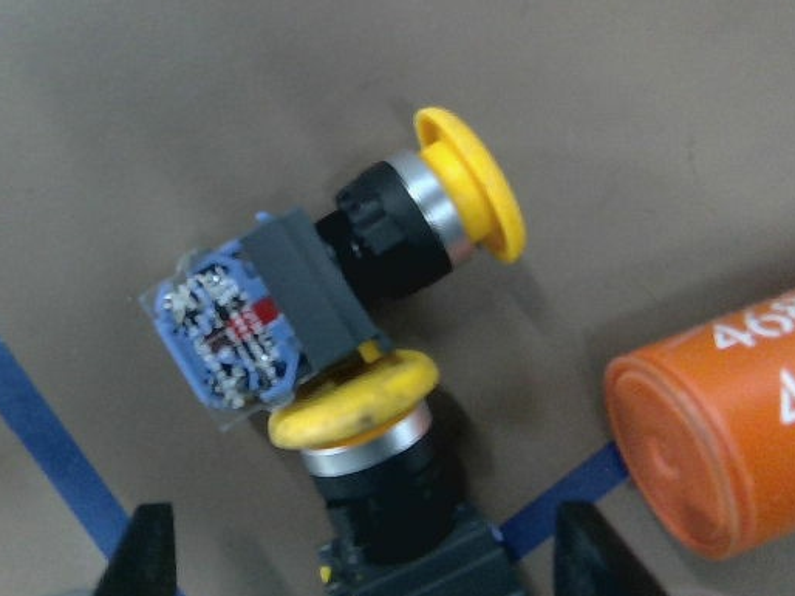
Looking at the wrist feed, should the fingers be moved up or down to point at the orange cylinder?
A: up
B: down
A
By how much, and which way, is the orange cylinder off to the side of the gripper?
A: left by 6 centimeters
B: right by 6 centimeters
B
